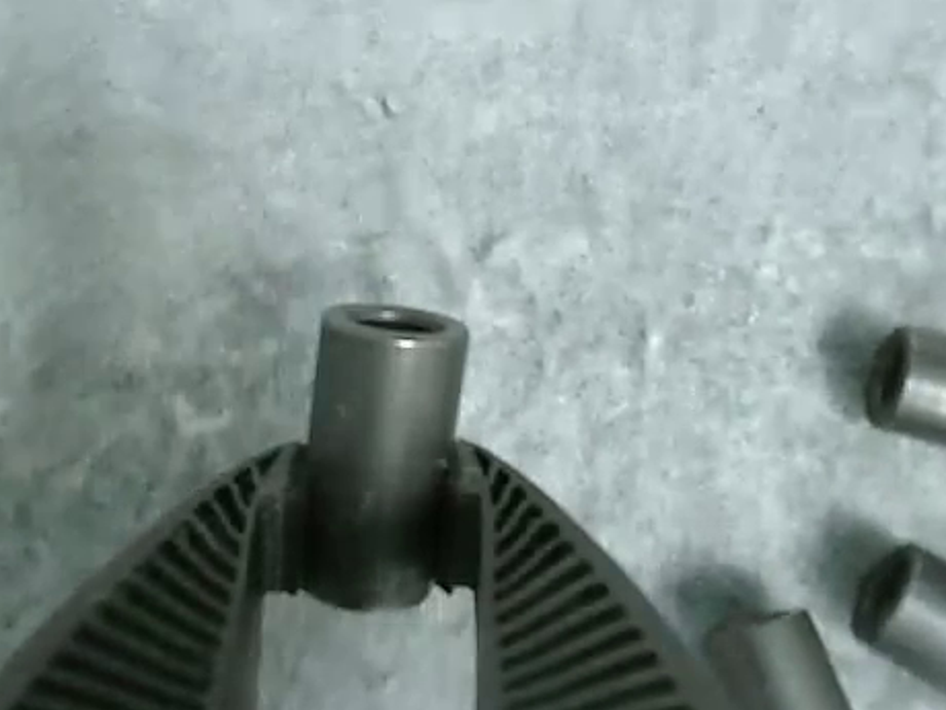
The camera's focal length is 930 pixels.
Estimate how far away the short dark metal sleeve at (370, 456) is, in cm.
11.3
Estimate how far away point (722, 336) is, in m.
0.166
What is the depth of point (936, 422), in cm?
14.7
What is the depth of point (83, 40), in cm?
19.9
